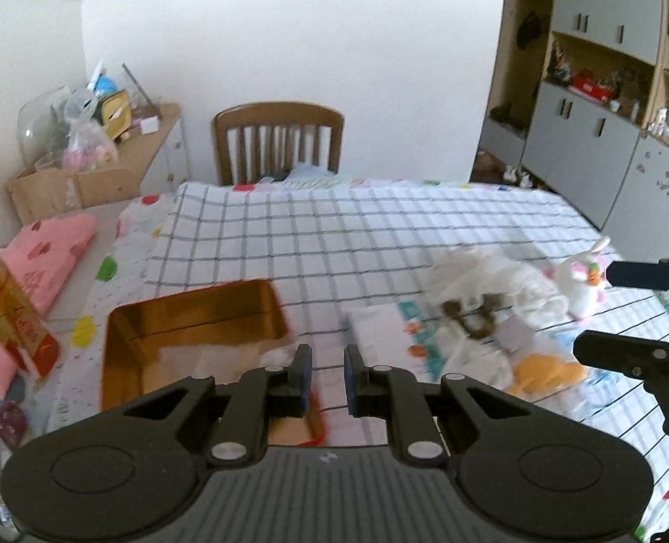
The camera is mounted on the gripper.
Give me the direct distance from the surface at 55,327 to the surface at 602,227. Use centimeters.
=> 268.7 cm
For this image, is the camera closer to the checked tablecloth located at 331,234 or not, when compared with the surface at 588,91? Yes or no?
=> yes
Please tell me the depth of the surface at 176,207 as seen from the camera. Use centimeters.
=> 49.7 cm
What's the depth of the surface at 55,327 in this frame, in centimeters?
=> 32.9 cm
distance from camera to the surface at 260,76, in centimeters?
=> 101.0 cm
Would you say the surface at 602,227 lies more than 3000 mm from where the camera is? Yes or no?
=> no
